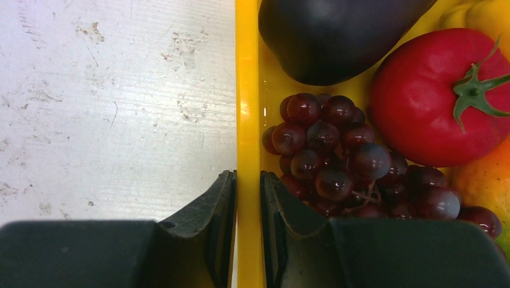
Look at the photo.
Suppose each object is pasted where the other one was. Is the yellow pepper at pixel (482, 15) now to the left or right of the eggplant? -> left
Would it be a mistake to describe the tomato at pixel (438, 118) as being to the left of the eggplant in this photo? -> yes
